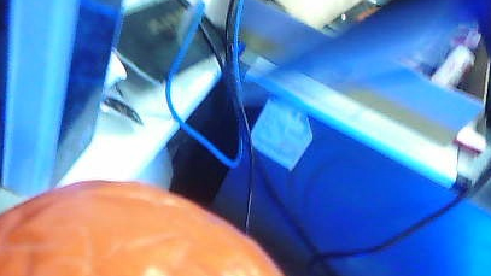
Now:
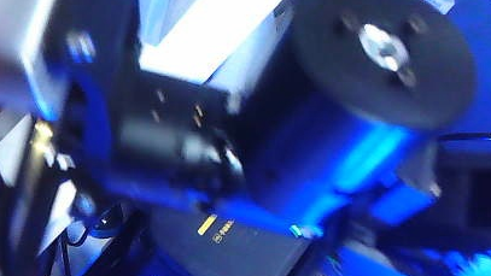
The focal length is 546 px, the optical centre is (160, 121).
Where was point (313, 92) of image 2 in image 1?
moved
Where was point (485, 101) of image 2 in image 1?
[354, 219]
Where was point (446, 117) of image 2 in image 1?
moved
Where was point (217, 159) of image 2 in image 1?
out of view
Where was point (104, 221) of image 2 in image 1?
out of view
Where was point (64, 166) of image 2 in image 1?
out of view
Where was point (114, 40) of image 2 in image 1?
out of view
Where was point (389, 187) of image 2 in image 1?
out of view
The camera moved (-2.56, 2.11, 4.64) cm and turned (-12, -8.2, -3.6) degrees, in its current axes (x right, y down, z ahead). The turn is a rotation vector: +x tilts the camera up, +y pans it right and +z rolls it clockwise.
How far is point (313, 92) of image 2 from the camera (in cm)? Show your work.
In image 1: it moved, so can't triangulate
Depth by eye ≈ 16.2 cm
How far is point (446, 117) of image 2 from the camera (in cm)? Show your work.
In image 1: it moved, so can't triangulate
Depth by eye ≈ 15.8 cm
